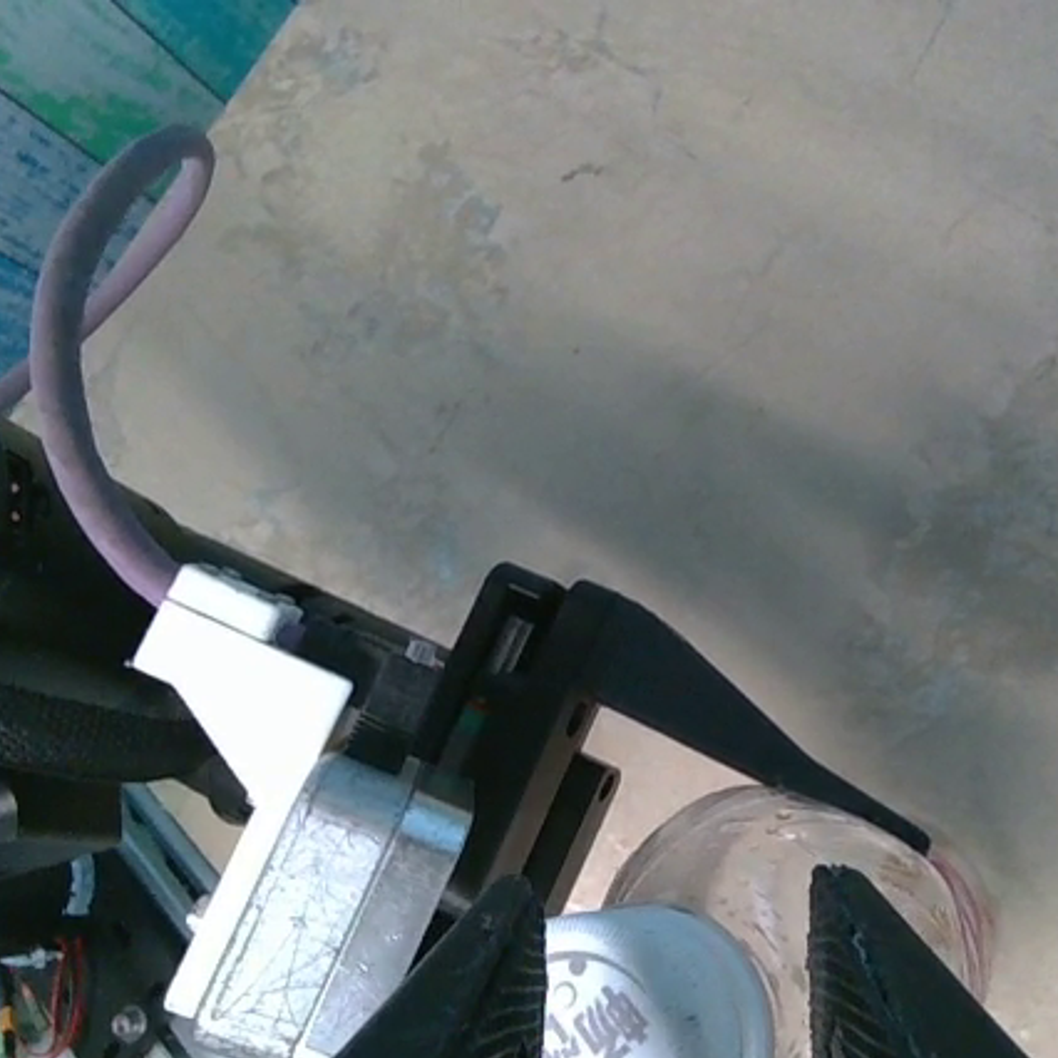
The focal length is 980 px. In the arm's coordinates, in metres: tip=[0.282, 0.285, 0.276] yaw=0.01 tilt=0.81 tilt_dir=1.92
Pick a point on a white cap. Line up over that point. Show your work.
White cap: at (644, 1019)
Spot straight below the gripper: (736, 912)
Offset right in the picture ~ -0.007 m
Offset up in the picture ~ -0.011 m
Picture right, in the arm's axes = (cos(yaw), sin(yaw)) = (cos(0.01), sin(0.01)) = (1.000, 0.010)
Picture up, in the arm's axes = (-sin(yaw), cos(yaw)) = (-0.010, 1.000)
Move = offset right * picture right + offset up * picture up = -0.007 * (1.000, 0.010) + (-0.011) * (-0.010, 1.000) = (-0.007, -0.011) m
Target = tip + move = (0.282, 0.285) + (-0.007, -0.011) = (0.275, 0.274) m
Length of the move = sqrt((-0.007)**2 + (-0.011)**2) = 0.013 m
Lined up before moving (within 0.02 m)? 0.013 < 0.02, so yes
